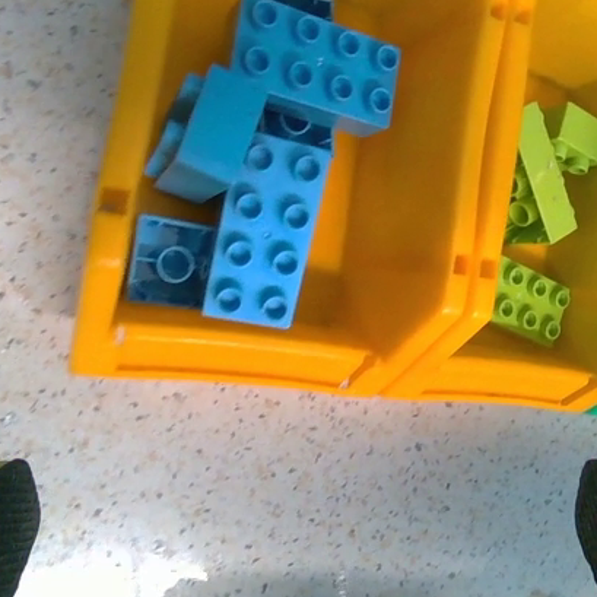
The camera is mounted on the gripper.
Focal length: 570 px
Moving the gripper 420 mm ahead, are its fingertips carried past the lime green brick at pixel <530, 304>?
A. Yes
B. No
A. Yes
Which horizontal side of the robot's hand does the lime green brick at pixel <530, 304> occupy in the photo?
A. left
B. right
B. right
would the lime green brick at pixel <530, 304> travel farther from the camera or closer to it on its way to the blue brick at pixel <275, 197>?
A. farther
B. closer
B. closer
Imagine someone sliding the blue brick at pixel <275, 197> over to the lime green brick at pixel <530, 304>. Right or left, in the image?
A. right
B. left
A. right
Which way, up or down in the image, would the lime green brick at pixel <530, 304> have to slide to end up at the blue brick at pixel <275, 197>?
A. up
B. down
A. up
